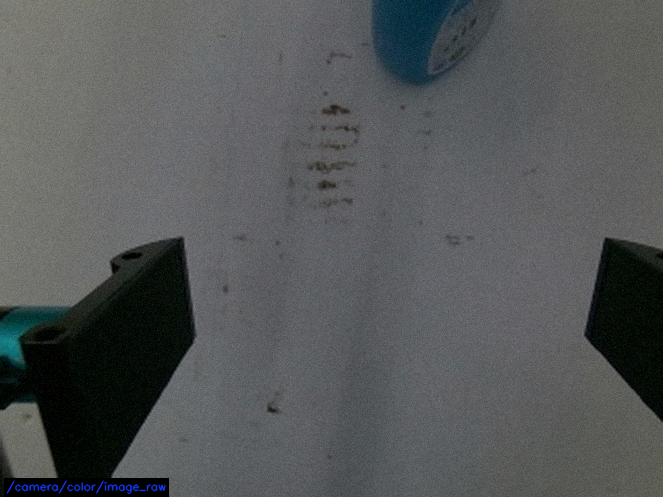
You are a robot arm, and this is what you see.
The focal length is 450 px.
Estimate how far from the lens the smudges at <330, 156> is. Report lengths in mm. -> 268
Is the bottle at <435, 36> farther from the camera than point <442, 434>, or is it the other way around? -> point <442, 434>
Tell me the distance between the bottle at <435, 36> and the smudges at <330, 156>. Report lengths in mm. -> 89
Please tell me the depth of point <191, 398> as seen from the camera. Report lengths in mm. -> 273
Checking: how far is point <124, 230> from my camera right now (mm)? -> 281
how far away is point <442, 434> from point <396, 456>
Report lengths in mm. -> 30
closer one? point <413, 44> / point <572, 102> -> point <413, 44>
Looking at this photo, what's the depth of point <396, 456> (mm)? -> 259
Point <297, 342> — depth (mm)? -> 267
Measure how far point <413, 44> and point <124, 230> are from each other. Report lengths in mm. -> 199
